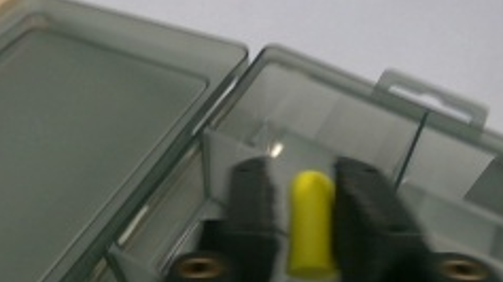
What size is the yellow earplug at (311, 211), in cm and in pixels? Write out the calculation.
Actual size ≈ 2.1 cm
Opposite edges: (311, 172), (311, 278)
Apparent size = 278 − 172 = 106 px
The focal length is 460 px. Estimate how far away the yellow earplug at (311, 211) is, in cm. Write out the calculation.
Depth = focal length × actual size / apparent size = 460 × 2.1 / 106 = 9.1 cm
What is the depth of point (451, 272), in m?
0.067
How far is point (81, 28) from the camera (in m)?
0.224
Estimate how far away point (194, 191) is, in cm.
17.9
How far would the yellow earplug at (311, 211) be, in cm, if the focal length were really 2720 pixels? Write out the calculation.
Depth = focal length × actual size / apparent size = 2720 × 2.1 / 106 = 53.9 cm
